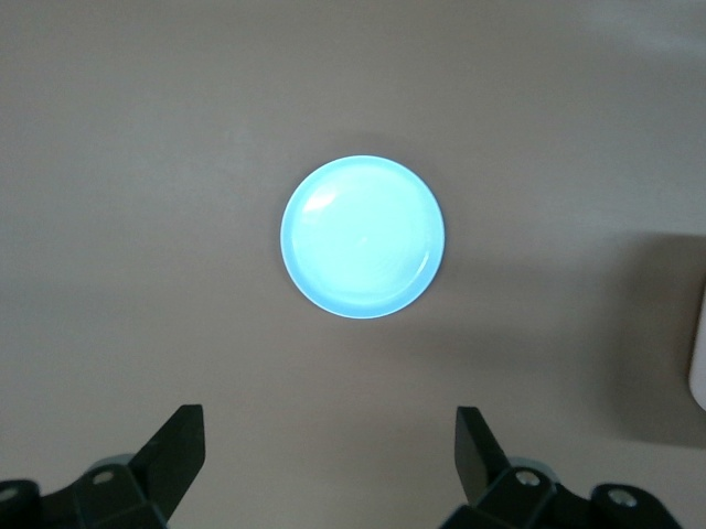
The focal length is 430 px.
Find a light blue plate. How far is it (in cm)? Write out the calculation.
Location: (361, 241)
Endpoints: (305, 179), (419, 294)
Size in the image = √((419 − 305)² + (294 − 179)²) = 162 px
Actual size ≈ 18.5 cm
Distance = focal length × actual size ÷ size in the image = 430 × 18.5 ÷ 162 = 49.1 cm
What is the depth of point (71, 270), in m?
0.519
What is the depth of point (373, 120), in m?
0.490
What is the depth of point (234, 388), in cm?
52.9
